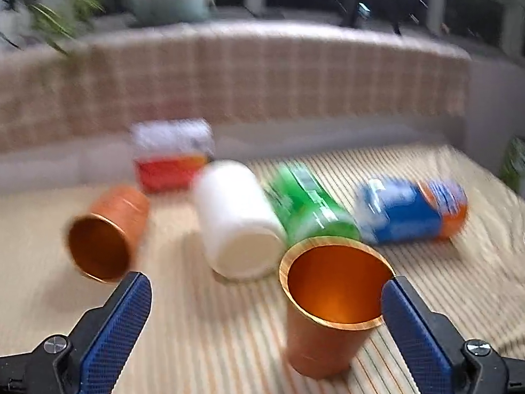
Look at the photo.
The horizontal direction the green bottle must move in the image to reach the orange metal cup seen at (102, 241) is left.
Left/right direction to push the white container seen at (242, 231) to the orange metal cup: left.
